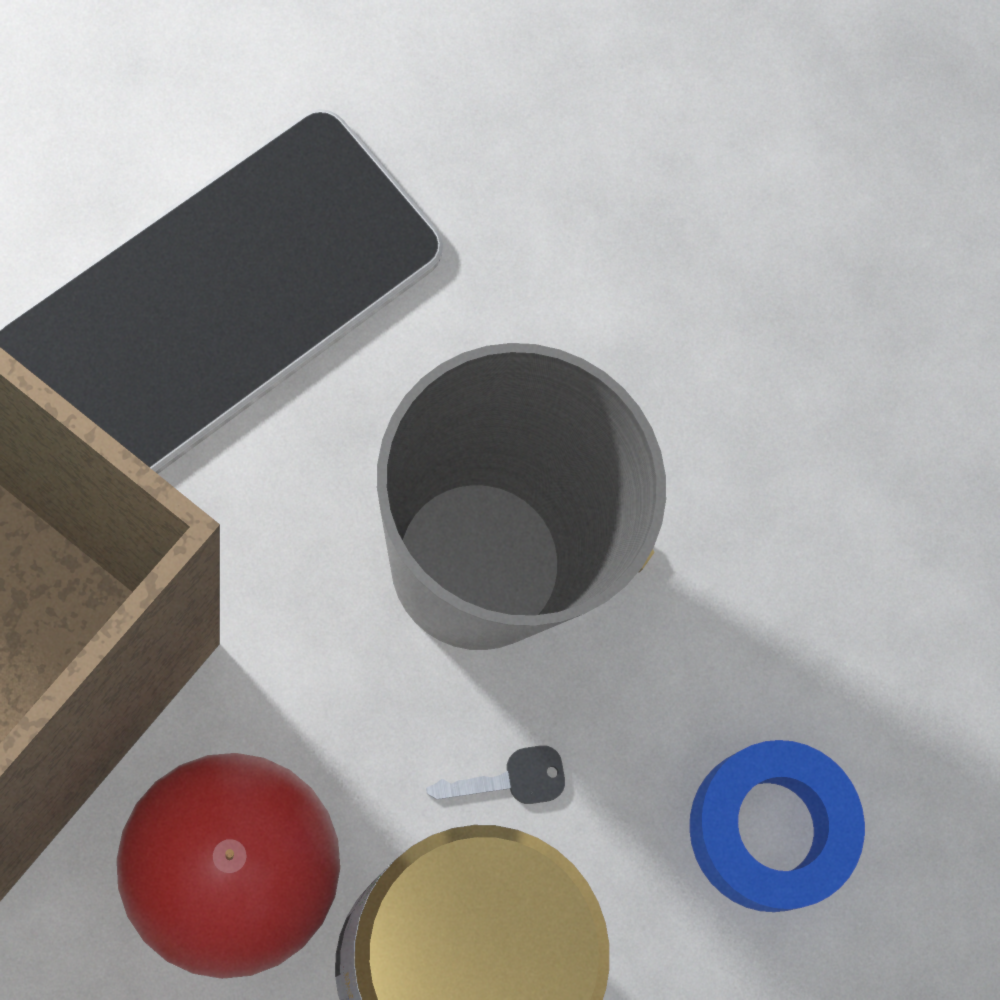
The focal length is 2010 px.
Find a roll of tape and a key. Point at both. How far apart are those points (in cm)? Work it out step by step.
Roll of tape: pixel (822, 803), depth ≈ 69.1 cm
Key: pixel (516, 778), depth ≈ 69.5 cm
Offset in the image plane ≈ 10.6 cm
Depth offset = 69.5 - 69.1 = 0.4 cm
Total distance = sqrt(offset in the image plane^2 + depth offset^2) = sqrt(10.6^2 + 0.4^2) = 10.6 cm
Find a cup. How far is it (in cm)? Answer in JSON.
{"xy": [516, 493], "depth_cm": 71.8}
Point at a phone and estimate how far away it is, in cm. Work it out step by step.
Position in the image: (228, 290)
Edges: (162, 212), (285, 379)
Apparent size = sqrt((285 - 162)^2 + (379 - 212)^2) = 207 px
Actual size ≈ 7.6 cm
Depth = focal length * actual size / apparent size = 2010 * 7.6 / 207 = 73.8 cm
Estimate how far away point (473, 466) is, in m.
0.70
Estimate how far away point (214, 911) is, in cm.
61.2
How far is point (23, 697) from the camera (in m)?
0.68
